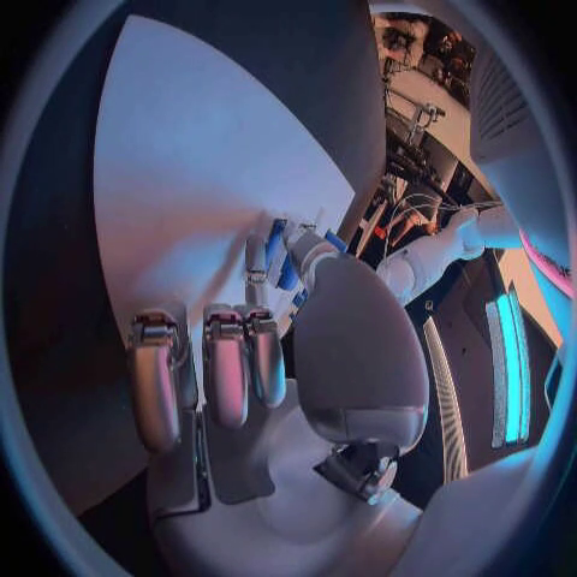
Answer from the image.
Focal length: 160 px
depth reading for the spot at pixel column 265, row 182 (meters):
0.114
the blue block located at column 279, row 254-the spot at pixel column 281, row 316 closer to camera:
blue block located at column 279, row 254
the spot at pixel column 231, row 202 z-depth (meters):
0.101
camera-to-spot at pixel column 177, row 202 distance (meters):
0.071
